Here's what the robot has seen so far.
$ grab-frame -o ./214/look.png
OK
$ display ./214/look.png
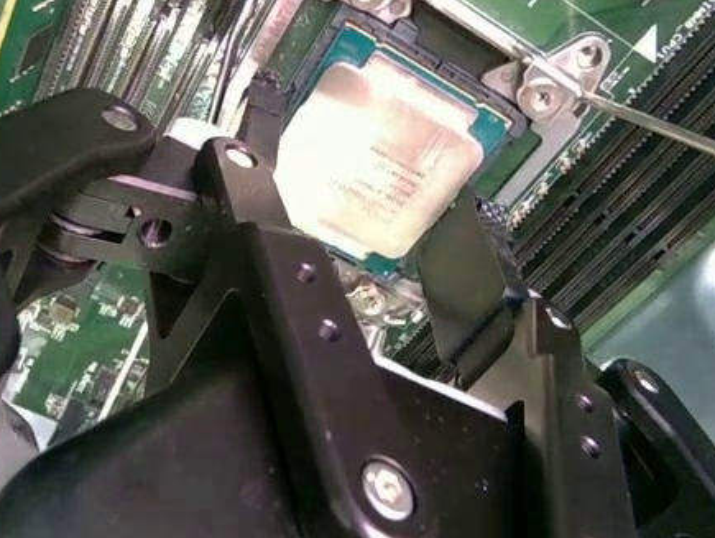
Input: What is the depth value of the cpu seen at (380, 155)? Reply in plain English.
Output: Close to 151 mm.
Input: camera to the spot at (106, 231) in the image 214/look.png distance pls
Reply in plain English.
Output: It's about 101 mm away.
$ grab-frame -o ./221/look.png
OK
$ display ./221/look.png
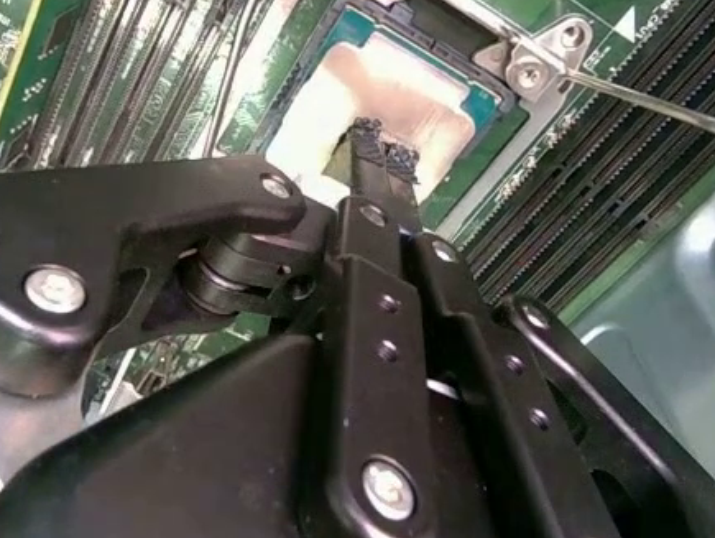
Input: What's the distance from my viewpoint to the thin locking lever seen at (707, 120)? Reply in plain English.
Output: The camera is 116 mm from the thin locking lever seen at (707, 120).
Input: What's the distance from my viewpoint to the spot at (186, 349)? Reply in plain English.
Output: Close to 219 mm.
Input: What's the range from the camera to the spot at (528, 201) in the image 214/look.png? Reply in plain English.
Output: That's 168 mm.
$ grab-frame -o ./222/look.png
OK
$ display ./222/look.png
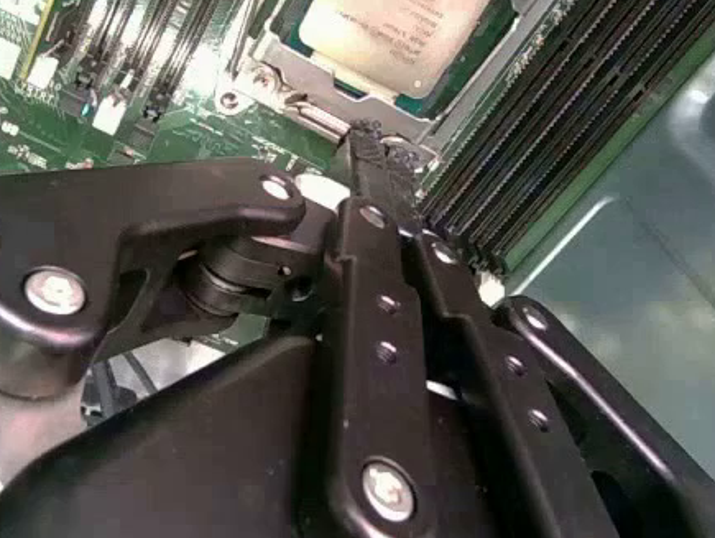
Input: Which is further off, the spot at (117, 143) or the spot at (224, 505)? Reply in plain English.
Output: The spot at (117, 143) is further away.
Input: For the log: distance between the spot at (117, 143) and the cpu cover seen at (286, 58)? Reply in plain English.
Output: About 61 mm, straight-line.
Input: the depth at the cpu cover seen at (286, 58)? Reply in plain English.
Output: The camera is 186 mm from the cpu cover seen at (286, 58).
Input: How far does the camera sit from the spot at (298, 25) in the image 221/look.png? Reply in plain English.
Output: The camera is 153 mm from the spot at (298, 25) in the image 221/look.png.
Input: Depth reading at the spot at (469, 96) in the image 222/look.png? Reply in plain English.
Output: Close to 197 mm.
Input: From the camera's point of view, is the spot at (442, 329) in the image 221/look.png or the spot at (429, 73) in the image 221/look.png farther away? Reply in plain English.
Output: The spot at (429, 73) in the image 221/look.png is more distant.
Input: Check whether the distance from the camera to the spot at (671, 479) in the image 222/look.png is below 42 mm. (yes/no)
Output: no
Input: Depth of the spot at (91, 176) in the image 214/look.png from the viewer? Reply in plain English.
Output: Depth: 92 mm.
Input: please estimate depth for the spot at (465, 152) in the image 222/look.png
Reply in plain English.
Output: 209 mm.
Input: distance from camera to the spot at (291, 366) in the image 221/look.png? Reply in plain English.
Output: Depth: 82 mm.
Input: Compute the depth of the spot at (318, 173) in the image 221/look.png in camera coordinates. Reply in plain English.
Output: Looks like 169 mm.
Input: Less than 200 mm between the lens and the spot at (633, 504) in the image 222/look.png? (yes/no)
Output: yes
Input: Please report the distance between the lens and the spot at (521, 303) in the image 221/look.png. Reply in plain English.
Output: About 123 mm from the camera.
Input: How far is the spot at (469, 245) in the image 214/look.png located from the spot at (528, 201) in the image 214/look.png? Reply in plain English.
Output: 40 mm
